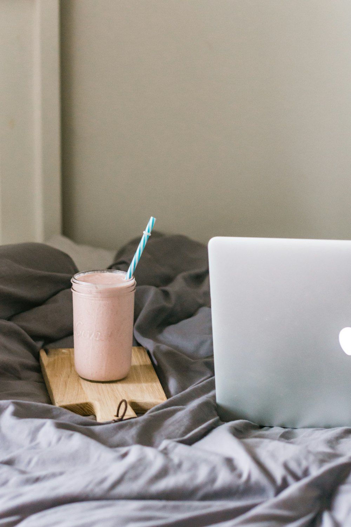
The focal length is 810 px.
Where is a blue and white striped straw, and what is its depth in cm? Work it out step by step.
Location: (140, 248)
Edges: (127, 279), (153, 218)
Apparent size = √((153 - 127)² + (279 - 218)²) = 66 px
Real size ≈ 8.5 cm
Distance from the camera = focal length · real size / apparent size = 810 · 8.5 / 66 = 104.3 cm
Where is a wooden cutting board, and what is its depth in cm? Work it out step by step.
Location: (101, 393)
Edges: (44, 378), (164, 394)
Apparent size = √((164 - 44)² + (394 - 378)²) = 121 px
Real size ≈ 15.3 cm
Distance from the camera = focal length · real size / apparent size = 810 · 15.3 / 121 = 102.4 cm
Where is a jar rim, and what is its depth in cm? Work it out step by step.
Location: (101, 285)
Edges: (70, 279), (134, 279)
Apparent size = 134 - 70 = 64 px
Real size ≈ 8.3 cm
Distance from the camera = focal length · real size / apparent size = 810 · 8.3 / 64 = 105.0 cm
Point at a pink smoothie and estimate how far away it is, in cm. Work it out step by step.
Location: (103, 324)
Edges: (103, 271), (103, 381)
Apparent size = 381 - 271 = 110 px
Real size ≈ 14.1 cm
Distance from the camera = focal length · real size / apparent size = 810 · 14.1 / 110 = 103.8 cm
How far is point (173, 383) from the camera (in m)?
1.04
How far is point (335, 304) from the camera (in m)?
0.91
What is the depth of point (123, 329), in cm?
104.7
